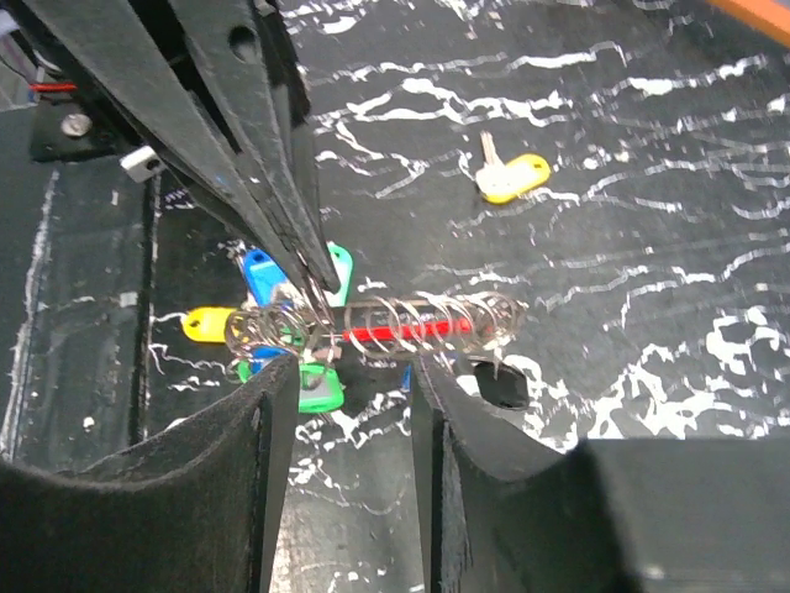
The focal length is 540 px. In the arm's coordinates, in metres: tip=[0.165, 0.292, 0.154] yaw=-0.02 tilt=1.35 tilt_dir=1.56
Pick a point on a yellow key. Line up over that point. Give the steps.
Yellow key: at (206, 320)
Spot straight below the gripper: (378, 460)
Offset right in the picture ≈ -0.097 m
Offset up in the picture ≈ 0.079 m
Picture right, in the arm's axes = (cos(yaw), sin(yaw)) = (cos(-0.02), sin(-0.02)) = (1.000, -0.020)
Picture up, in the arm's axes = (-sin(yaw), cos(yaw)) = (0.020, 1.000)
Move = offset right * picture right + offset up * picture up = -0.097 * (1.000, -0.020) + 0.079 * (0.020, 1.000) = (-0.095, 0.081) m
New position = tip + move = (0.165, 0.292) + (-0.095, 0.081) = (0.070, 0.373) m
Length of the move = sqrt((-0.095)^2 + 0.081^2) = 0.125 m
Lined up before the move (within 0.02 m)? 0.125 >= 0.02, so no
